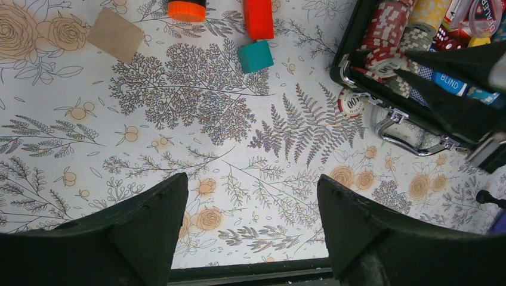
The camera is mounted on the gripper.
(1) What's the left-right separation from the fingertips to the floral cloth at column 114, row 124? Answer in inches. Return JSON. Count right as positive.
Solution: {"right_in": -5.1}
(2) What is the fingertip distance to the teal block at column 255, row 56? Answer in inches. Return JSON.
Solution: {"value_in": 5.5}
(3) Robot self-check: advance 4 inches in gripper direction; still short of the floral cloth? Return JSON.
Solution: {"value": false}
